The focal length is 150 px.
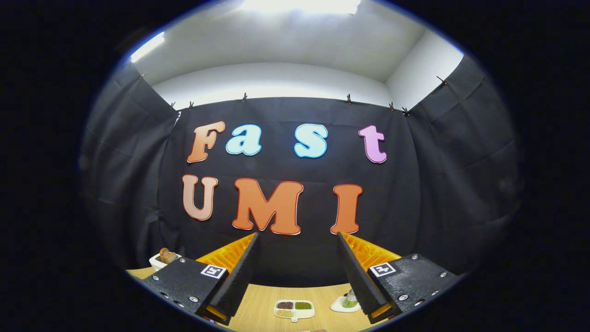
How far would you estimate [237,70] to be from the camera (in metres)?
1.17

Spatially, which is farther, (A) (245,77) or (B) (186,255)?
(A) (245,77)

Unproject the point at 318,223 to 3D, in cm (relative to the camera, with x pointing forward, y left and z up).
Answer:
(70.6, -9.7, -29.5)

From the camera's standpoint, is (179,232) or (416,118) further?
(416,118)

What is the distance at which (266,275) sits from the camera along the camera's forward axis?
61.7cm

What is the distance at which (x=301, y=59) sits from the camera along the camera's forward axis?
134.3 centimetres

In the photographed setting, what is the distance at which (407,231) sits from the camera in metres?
0.69

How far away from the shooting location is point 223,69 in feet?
3.82

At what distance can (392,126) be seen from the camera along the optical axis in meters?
0.93

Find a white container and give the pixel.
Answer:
(162, 261)

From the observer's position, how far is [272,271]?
62.7 cm

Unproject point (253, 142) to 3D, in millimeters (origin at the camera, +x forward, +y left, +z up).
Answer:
(821, 260, 192)

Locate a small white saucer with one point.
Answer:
(339, 303)

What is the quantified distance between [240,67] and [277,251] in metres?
1.94

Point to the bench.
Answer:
(258, 304)

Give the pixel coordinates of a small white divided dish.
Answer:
(294,309)

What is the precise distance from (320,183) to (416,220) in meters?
0.71

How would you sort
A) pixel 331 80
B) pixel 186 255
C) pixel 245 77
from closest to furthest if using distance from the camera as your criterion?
pixel 186 255, pixel 245 77, pixel 331 80

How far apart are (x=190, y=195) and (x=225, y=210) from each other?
0.28 metres

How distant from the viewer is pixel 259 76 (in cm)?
115.8

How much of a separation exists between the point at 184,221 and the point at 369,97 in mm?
2048
